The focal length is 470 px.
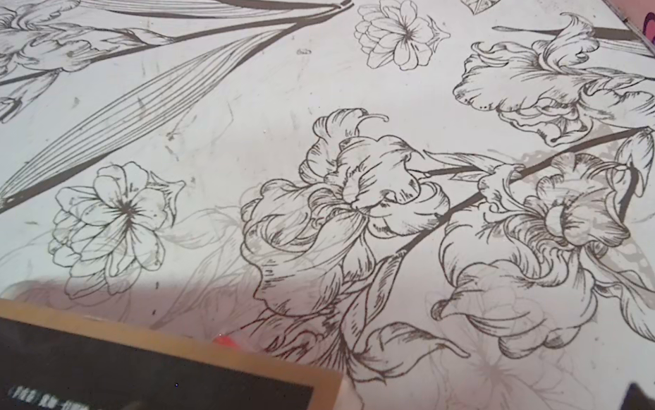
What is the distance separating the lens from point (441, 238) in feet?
0.661

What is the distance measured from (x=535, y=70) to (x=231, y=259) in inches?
7.36

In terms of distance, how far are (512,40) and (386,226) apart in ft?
0.477

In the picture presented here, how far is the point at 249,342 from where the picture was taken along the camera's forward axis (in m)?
0.187

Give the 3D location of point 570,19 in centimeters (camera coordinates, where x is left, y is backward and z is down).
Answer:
(-15.3, -27.4, -10.9)

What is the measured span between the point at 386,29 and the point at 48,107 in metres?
0.188

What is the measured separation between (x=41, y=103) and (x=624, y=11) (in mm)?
401

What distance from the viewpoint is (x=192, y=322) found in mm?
194

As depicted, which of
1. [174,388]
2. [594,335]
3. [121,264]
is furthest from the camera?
[121,264]

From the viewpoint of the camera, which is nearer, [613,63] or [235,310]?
[235,310]

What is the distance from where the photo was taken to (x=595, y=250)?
0.191 metres

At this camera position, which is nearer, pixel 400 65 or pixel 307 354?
pixel 307 354

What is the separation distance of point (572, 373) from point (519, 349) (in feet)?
0.064

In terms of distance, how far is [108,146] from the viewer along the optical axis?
0.247 m

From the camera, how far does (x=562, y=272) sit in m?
0.188

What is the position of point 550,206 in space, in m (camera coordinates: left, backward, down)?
(-0.101, -0.205, 0.000)

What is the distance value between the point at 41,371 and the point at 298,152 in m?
0.125

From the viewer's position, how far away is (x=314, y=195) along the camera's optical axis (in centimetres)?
22.0

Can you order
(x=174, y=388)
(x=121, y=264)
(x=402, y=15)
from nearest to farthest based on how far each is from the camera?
(x=174, y=388) → (x=121, y=264) → (x=402, y=15)

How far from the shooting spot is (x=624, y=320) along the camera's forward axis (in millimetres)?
175

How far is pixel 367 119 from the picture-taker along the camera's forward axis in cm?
24.2

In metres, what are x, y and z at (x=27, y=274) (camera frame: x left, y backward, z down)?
(0.118, -0.211, 0.025)

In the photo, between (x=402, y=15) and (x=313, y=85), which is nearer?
(x=313, y=85)
